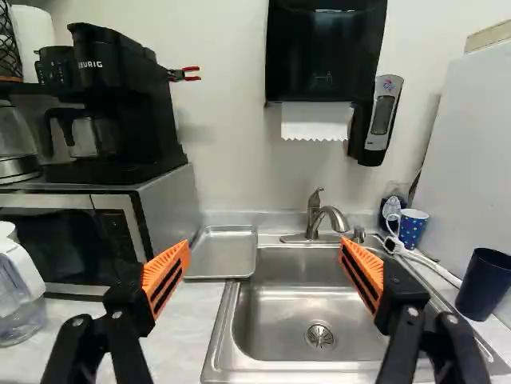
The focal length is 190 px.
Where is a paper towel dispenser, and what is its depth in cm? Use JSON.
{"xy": [323, 43], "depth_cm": 47.1}
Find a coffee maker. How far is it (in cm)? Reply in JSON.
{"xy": [121, 138], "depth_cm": 52.2}
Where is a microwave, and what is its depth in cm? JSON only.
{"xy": [81, 231], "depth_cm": 44.0}
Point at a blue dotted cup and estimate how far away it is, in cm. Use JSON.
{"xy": [412, 220], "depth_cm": 69.2}
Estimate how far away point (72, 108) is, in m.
0.459
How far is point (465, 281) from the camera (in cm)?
47.0
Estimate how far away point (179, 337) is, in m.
0.442
